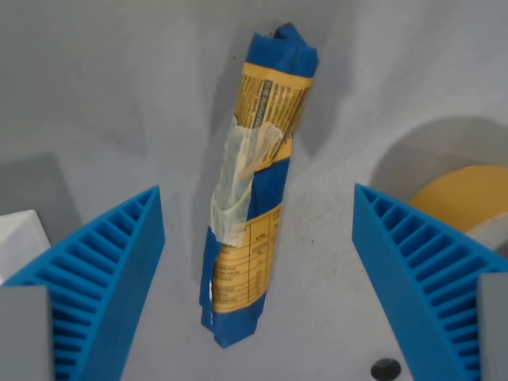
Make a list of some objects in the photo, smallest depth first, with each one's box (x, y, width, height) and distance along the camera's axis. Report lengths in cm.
- blue and yellow wrapper: [200, 25, 118, 323]; 18.8 cm
- orange round object: [410, 165, 98, 68]; 21.5 cm

